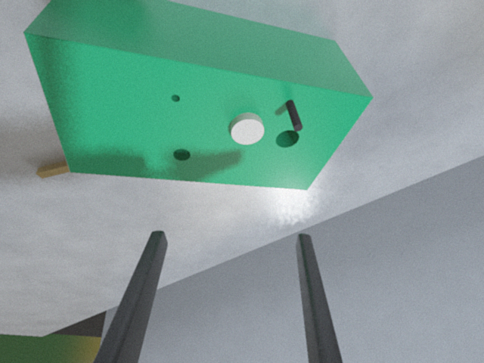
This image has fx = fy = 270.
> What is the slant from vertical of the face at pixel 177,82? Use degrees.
90
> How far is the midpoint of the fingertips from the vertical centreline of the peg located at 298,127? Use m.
0.05
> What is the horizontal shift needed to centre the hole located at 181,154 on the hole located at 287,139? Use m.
0.07
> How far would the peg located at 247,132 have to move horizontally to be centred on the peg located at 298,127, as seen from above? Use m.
0.03
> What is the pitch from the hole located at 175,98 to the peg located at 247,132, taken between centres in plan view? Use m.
0.05
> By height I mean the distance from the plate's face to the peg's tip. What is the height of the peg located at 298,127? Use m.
0.02
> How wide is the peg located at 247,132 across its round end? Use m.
0.02
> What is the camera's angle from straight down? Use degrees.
52
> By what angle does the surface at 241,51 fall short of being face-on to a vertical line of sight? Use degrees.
90
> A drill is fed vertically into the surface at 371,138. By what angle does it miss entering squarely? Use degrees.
0
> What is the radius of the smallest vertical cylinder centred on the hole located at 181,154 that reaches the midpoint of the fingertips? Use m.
0.03
